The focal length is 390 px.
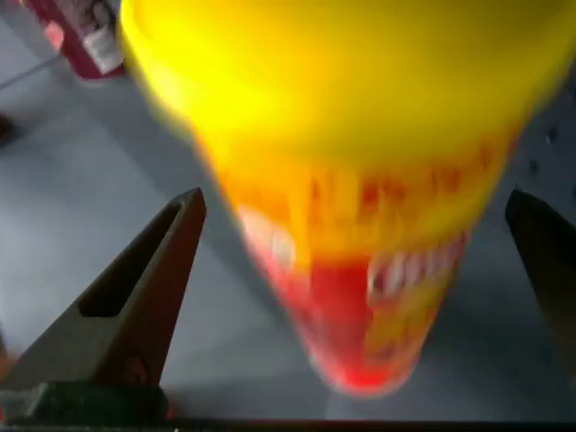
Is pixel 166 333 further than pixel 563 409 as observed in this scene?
No

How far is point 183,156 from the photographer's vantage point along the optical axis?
0.336 meters

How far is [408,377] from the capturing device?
21.0 centimetres

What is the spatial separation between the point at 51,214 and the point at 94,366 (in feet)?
0.963

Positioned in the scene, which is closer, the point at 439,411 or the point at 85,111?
the point at 439,411

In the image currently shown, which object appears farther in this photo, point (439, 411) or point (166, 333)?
point (439, 411)

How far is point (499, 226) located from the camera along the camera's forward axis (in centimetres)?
24.9

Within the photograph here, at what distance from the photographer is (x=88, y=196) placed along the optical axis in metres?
0.327

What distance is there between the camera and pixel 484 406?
19.6 cm

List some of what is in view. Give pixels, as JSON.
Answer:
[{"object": "can", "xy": [354, 191]}]

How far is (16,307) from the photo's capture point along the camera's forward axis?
0.279m

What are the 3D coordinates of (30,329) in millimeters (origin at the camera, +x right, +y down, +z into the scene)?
(-164, 73, 268)

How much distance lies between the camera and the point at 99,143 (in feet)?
1.182

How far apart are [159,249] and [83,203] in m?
0.260

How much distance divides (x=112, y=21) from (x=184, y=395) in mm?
323

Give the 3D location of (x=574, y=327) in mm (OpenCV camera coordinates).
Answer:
(65, 25, 84)

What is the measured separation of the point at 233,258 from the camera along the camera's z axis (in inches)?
10.78
